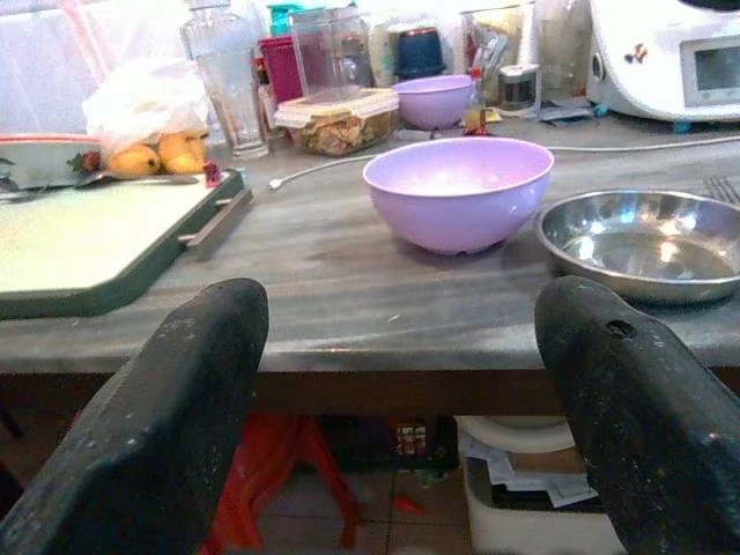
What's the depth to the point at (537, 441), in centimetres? Around 69.0 centimetres
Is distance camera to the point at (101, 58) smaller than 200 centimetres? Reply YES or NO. YES
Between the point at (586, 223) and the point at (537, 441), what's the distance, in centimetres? Around 45.1 centimetres
